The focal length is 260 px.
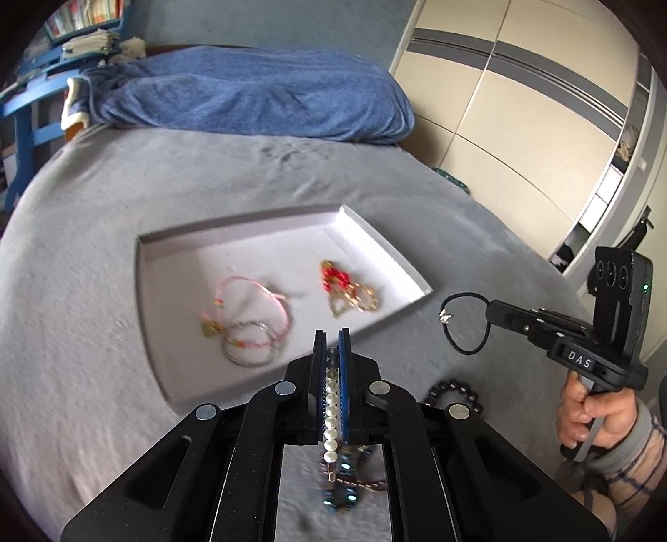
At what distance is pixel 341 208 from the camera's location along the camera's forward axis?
37.9 centimetres

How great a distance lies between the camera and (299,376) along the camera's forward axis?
8.7 centimetres

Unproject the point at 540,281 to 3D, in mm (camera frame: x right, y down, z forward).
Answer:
(527, 14, 500)

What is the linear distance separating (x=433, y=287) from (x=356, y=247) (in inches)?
5.04

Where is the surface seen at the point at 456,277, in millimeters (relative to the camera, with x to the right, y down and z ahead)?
(206, 2, 397)

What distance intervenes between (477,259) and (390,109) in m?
0.741

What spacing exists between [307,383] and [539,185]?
1.435 meters

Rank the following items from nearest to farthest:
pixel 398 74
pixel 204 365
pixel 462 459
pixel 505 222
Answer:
pixel 462 459 → pixel 204 365 → pixel 505 222 → pixel 398 74

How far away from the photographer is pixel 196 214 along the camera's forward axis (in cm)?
32.9

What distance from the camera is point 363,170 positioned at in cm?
66.1

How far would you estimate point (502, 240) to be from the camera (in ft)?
1.955

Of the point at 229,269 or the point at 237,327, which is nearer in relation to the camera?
the point at 237,327

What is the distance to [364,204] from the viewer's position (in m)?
0.501

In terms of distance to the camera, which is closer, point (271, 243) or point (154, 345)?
point (154, 345)

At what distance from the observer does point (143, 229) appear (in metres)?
0.274

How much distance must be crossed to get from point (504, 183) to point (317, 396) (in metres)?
1.489

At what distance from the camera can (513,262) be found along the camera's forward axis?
521 millimetres
